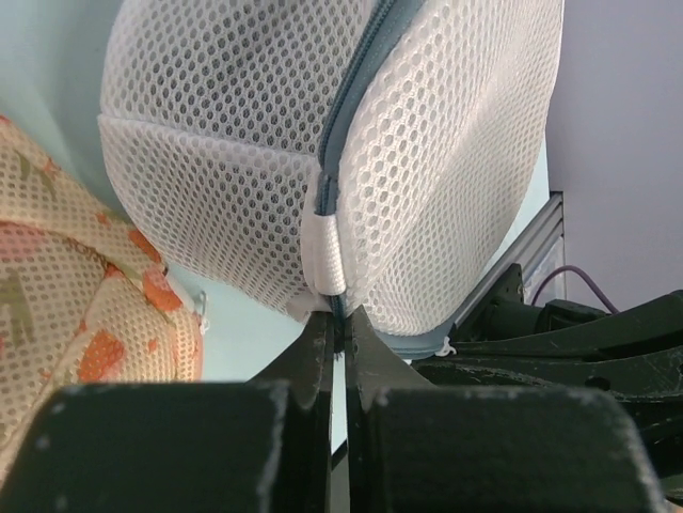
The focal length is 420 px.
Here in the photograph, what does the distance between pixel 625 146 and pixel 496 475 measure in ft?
2.342

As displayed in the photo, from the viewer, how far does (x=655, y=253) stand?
644 millimetres

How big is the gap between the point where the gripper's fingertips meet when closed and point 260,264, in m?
0.035

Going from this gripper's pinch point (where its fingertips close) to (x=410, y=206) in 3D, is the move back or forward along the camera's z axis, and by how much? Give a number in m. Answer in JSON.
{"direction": "back", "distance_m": 0.029}

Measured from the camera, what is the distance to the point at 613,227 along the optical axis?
0.663 metres

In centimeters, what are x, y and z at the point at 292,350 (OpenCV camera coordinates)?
(-1.2, 2.1, 9.8)

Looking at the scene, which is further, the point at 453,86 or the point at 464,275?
the point at 464,275

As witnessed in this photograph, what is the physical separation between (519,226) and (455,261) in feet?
1.417

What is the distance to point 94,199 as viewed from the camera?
0.572ft

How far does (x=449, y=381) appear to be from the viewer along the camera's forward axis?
0.669ft

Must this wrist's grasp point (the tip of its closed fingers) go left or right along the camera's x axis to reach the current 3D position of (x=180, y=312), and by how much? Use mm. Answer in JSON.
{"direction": "left", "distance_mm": 77}

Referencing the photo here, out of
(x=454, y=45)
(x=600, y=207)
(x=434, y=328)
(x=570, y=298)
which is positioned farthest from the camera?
(x=570, y=298)

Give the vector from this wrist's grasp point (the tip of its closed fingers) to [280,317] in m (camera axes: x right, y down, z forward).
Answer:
(-0.041, 0.020, 0.124)

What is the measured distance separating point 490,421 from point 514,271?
554mm

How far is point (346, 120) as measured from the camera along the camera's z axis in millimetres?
97

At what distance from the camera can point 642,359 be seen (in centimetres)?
17.6

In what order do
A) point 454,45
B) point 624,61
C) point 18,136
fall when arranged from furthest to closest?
point 624,61
point 18,136
point 454,45

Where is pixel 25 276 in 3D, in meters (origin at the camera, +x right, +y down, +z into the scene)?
(-0.108, 0.006, 0.139)

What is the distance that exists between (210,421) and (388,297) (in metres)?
0.129

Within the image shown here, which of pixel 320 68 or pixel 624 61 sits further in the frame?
pixel 624 61

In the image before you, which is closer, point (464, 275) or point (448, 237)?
point (448, 237)

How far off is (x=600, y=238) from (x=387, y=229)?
2.300ft

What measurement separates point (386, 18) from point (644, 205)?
689 millimetres

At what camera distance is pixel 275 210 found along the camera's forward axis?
11.8cm

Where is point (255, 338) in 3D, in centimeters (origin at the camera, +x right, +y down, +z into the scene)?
(-5.6, 4.9, 26.0)

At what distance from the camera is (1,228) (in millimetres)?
139

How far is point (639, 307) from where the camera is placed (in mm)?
195
